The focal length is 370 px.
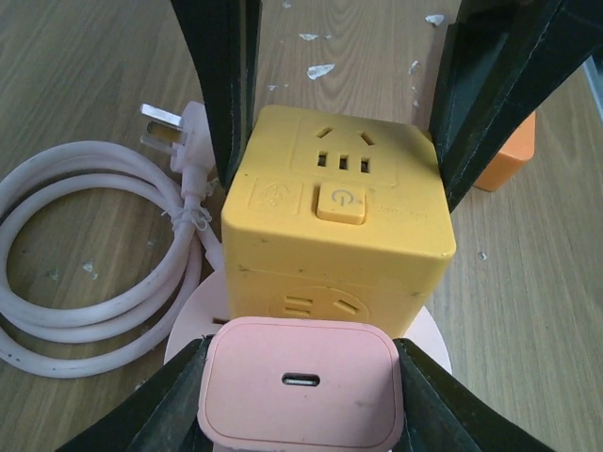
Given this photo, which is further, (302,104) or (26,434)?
(302,104)

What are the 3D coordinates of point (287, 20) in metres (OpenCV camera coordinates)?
(-0.009, -0.153, 0.268)

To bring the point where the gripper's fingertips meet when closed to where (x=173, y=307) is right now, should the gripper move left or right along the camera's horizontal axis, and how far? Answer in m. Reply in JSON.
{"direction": "left", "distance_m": 0.058}

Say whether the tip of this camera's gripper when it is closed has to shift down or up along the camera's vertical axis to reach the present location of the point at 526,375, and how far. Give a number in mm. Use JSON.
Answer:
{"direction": "down", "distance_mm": 36}

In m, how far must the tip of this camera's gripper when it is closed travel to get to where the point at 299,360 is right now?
0.017

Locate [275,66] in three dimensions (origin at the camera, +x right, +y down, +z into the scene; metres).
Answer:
(-0.016, -0.109, 0.246)

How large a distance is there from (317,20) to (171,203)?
0.185 m

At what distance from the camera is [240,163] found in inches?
4.13

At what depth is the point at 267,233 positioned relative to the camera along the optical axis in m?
0.091

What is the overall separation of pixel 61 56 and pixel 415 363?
264 mm

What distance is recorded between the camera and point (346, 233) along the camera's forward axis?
0.092 m

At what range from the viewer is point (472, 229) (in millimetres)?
210

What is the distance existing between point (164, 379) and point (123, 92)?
0.202m

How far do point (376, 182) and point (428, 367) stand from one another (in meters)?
0.053

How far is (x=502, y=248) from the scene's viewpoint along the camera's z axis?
207 mm

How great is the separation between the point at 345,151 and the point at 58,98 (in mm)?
189

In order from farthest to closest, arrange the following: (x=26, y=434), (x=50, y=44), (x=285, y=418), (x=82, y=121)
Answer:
(x=50, y=44), (x=82, y=121), (x=26, y=434), (x=285, y=418)

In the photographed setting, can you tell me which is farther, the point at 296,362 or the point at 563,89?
the point at 563,89

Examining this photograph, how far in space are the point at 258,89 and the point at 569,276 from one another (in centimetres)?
21.4

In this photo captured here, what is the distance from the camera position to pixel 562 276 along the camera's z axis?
20.5 cm

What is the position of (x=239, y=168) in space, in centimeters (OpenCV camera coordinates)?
(-1.7, -1.7, 10.3)

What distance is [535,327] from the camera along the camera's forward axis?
0.620 ft

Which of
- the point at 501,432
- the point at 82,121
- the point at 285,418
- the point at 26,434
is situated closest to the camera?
the point at 501,432

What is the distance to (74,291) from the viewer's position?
16.6cm

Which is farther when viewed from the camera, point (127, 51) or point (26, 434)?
point (127, 51)

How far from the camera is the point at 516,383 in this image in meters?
0.175

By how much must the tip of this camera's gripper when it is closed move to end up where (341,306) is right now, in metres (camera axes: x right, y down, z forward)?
(0.011, -0.012, 0.014)
